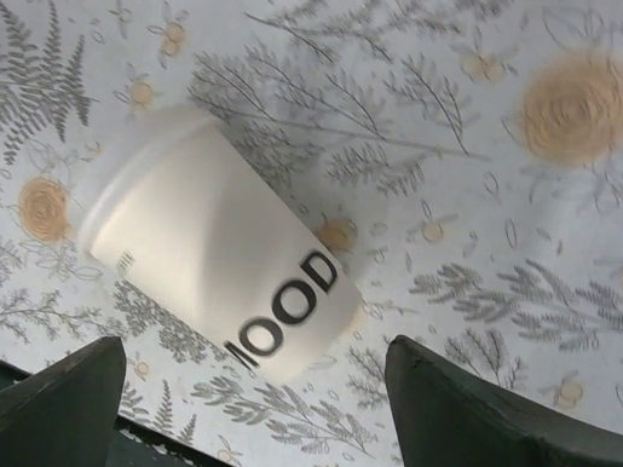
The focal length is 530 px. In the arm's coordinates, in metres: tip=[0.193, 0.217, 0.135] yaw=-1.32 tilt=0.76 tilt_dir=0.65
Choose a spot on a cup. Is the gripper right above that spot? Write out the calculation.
Cup: at (188, 223)
Spot straight below the gripper: (317, 294)
Error right in the image ≈ -0.045 m
Error up in the image ≈ 0.031 m
Image right, in the arm's axes = (cos(yaw), sin(yaw)) = (cos(-1.32), sin(-1.32)) = (0.248, -0.969)
Image up, in the arm's axes = (-sin(yaw), cos(yaw)) = (0.969, 0.248)
Move = error right × image right + error up × image up = -0.045 × (0.248, -0.969) + 0.031 × (0.969, 0.248) = (0.019, 0.051) m
Target = tip + move = (0.193, 0.217) + (0.019, 0.051) = (0.212, 0.268) m
Length of the move = √(0.019² + 0.051²) = 0.054 m
Lined up (within 0.02 m)? 0.054 ≥ 0.02, so no
